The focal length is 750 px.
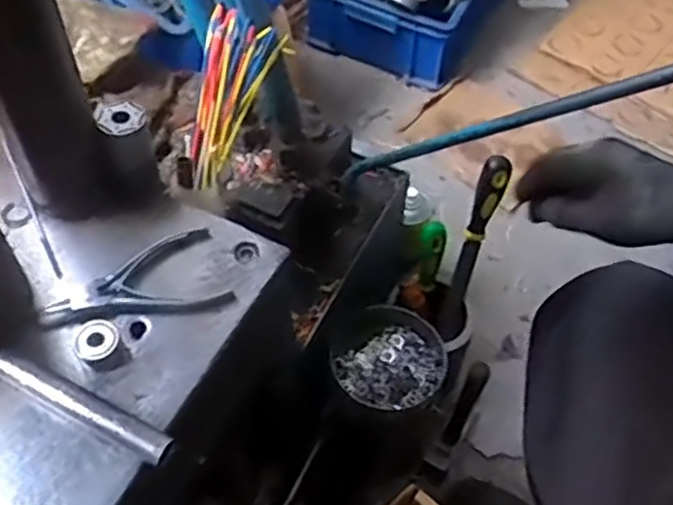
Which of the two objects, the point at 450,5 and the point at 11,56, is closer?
the point at 11,56

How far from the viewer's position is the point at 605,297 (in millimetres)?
545

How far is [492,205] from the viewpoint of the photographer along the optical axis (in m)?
0.835

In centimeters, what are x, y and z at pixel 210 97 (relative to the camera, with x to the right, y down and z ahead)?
(-11.4, -14.0, 67.9)

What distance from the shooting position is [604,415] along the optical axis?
533 mm

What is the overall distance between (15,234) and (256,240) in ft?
0.618

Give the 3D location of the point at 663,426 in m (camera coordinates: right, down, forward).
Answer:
(0.225, 0.120, 0.507)

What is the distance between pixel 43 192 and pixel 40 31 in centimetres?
15.6

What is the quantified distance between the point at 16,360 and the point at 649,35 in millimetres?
1416

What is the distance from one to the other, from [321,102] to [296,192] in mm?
631

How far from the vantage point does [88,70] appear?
77.2cm

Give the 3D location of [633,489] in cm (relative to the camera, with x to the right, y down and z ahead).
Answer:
(20.7, 16.5, 51.3)

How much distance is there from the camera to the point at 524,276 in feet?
3.790

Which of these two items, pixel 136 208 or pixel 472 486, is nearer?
pixel 136 208

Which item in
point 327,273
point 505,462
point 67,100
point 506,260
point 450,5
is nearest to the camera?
point 67,100

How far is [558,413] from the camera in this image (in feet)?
1.806

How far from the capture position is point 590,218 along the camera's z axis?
57.5cm

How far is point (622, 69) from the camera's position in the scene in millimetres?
1460

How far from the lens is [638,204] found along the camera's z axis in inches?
21.45

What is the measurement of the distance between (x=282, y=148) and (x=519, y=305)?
0.504 meters

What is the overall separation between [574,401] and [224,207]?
14.17 inches

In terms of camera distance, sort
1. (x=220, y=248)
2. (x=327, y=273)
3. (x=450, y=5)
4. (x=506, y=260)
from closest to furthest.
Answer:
1. (x=220, y=248)
2. (x=327, y=273)
3. (x=506, y=260)
4. (x=450, y=5)

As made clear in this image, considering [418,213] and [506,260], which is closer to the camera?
[418,213]
